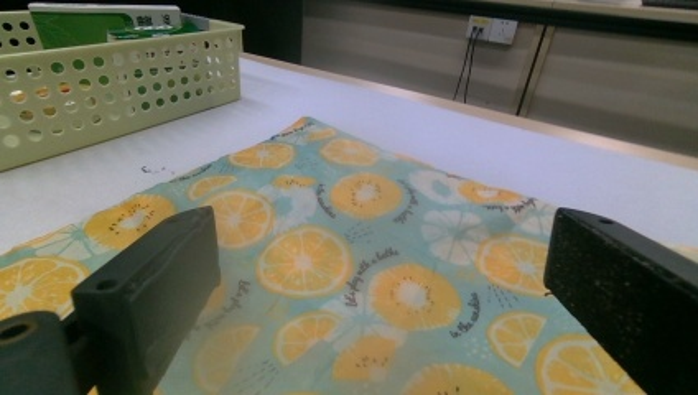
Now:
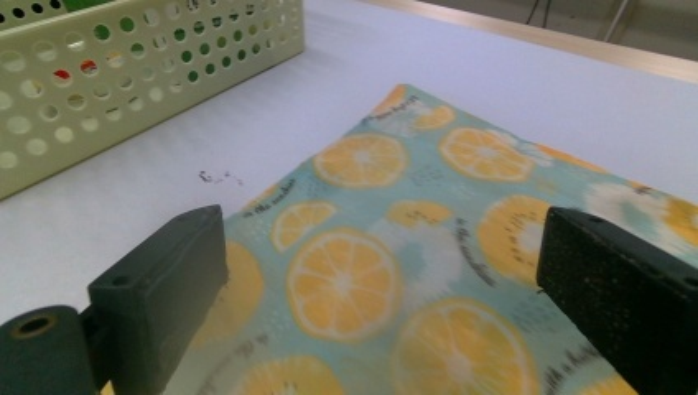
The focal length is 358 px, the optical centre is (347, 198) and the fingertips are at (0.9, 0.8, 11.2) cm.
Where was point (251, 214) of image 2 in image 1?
[175, 181]
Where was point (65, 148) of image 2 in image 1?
[33, 145]
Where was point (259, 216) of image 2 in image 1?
[180, 182]
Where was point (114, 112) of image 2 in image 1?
[79, 123]
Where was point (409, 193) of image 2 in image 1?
[290, 171]
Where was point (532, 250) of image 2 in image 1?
[364, 199]
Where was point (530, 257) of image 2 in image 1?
[362, 202]
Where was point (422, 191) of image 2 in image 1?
[300, 171]
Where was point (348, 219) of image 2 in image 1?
[244, 184]
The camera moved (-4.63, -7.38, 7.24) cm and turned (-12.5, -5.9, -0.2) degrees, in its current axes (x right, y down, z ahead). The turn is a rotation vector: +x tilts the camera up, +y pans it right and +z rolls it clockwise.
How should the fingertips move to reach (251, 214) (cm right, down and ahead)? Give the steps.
Same point in image 1: (175, 181)
Lens distortion: small
Without the rotation = (175, 181) rotated by (12.5, 5.9, 0.2) degrees = (214, 103)
Parallax in y = 103 - 214 = -111 px
Pixels from centre = 103 - 198 = -95 px
Depth = (focal length * move down - pixels from centre * move ahead) / parallax = (358 * (-7.38) - (-95) * 7.24) / (-111) = (-2642.04 - (-687.8)) / (-111) = -1954.24 / (-111) = 17.6 cm
Right of the camera = (x - centre x) * depth / focal length = (251 - 347) * 17.6 / 358 = -4.7 cm
Down from the camera = (y - centre y) * depth / focal length = (214 - 198) * 17.6 / 358 = 0.8 cm
Offset = (right, down, depth) - fingertips = (-4.7, 0.8, 17.6) - (0.9, 0.8, 11.2) = (-5.6, 0.0, 6.4) cm
If I closed now, would that point be between the fingertips? no
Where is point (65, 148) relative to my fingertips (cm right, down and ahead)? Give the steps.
Same point in image 1: (33, 145)
Lens distortion: small
Without the rotation = (33, 145) rotated by (12.5, 5.9, 0.2) degrees = (78, 68)
Parallax in y = 68 - 148 = -80 px
Pixels from centre = 68 - 198 = -130 px
Depth = (focal length * move down - pixels from centre * move ahead) / parallax = (358 * (-7.38) - (-130) * 7.24) / (-80) = (-2642.04 - (-941.2)) / (-80) = -1700.84 / (-80) = 21.3 cm
Right of the camera ≈ -17.0 cm
Down from the camera ≈ -3.0 cm
Offset = (right, down, depth) - fingertips = (-17.0, -3.0, 21.3) - (0.9, 0.8, 11.2) = (-17.9, -3.8, 10.1) cm
If I closed now, would that point be between the fingertips? no
